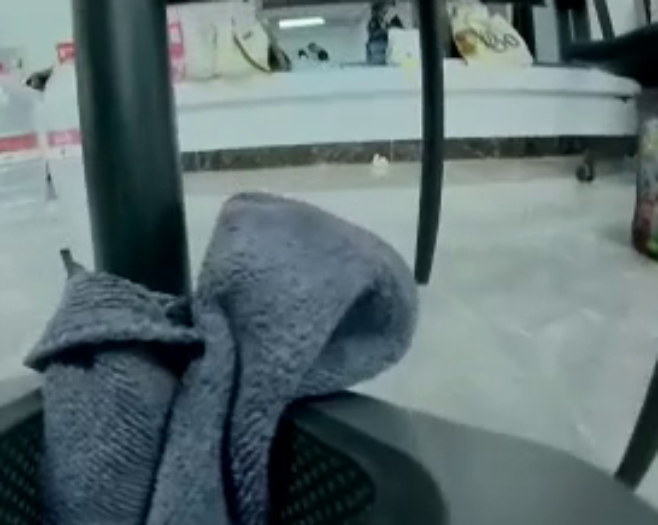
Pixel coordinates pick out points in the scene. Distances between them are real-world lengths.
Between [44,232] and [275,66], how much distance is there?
3.823 ft

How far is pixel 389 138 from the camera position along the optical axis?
1521mm

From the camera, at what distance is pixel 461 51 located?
62.39 inches

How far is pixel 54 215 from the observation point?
31.42 inches

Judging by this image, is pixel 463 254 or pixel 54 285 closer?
pixel 54 285

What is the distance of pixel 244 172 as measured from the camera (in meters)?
1.425

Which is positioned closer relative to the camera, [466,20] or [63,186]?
[63,186]

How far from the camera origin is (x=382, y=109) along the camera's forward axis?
147.0 centimetres

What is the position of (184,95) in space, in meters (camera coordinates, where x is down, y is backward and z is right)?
(-0.685, -1.302, -0.555)

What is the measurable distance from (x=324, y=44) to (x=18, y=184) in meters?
1.510

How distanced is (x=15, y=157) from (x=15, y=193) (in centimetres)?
13.0

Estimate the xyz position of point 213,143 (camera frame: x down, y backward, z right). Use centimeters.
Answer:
(-49.7, -141.6, -46.1)

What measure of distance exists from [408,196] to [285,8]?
1192mm

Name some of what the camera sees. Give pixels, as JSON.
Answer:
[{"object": "grey cloth", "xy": [203, 405]}]

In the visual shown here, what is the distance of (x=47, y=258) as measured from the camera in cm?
54.7

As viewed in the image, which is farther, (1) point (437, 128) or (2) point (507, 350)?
(1) point (437, 128)

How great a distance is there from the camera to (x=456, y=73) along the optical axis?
4.922 feet

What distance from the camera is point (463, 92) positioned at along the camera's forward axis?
150.1 centimetres
